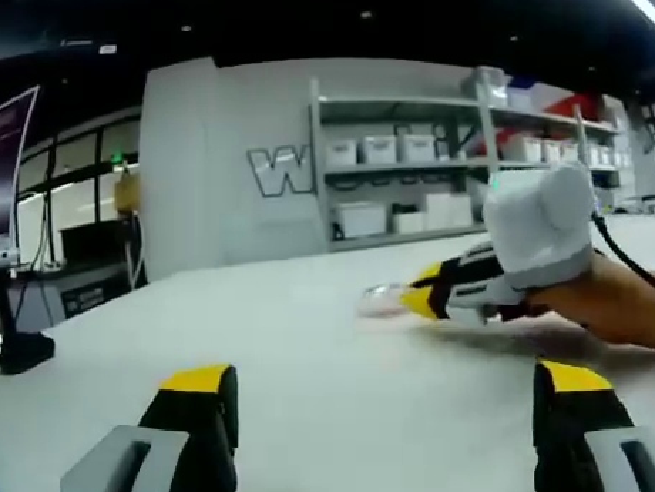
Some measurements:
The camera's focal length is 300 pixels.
Of the surface at <182, 214> and the surface at <365, 251>, the camera is farther from the surface at <182, 214>.
Of the surface at <454, 106> and the surface at <379, 315>, the camera is farther from the surface at <454, 106>.
Of the surface at <254, 103> and the surface at <618, 315>, the camera is farther from the surface at <254, 103>.
The surface at <182, 214> lies at a distance from the surface at <618, 315> of about 2.83 m.
The distance separating the surface at <533, 114> and the surface at <254, 103> is roughly 2.88 m.
The 3D distance between the surface at <454, 106> and the surface at <365, 251> comes to 2.16 m.
